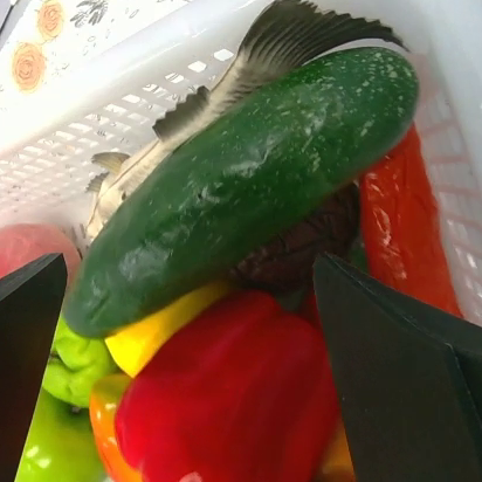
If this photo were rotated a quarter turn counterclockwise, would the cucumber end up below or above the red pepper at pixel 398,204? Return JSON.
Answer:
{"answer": "below"}
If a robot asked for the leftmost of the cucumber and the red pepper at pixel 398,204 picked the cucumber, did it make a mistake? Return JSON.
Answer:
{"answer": "no"}
